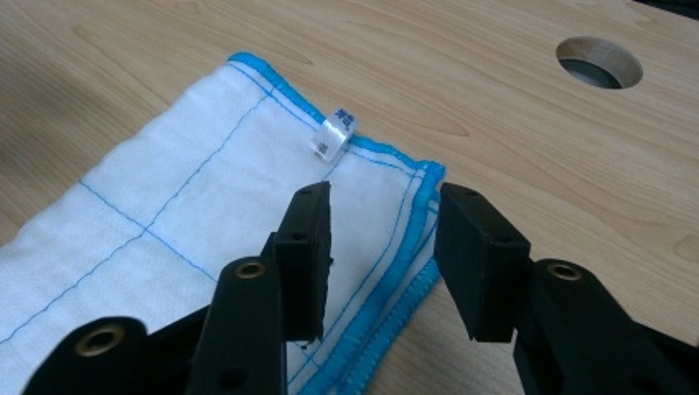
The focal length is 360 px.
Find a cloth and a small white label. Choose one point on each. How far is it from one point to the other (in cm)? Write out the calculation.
Cloth: pixel (182, 198), depth ≈ 14.7 cm
Small white label: pixel (333, 130), depth ≈ 15.5 cm
Difference across the image ≈ 6.8 cm
Depth difference = 15.5 - 14.7 = 0.8 cm
Distance = √(difference across the image² + depth difference²) = √(6.8² + 0.8²) = 6.8 cm
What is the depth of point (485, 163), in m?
0.174
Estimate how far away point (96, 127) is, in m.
0.180
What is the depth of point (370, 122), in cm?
18.6
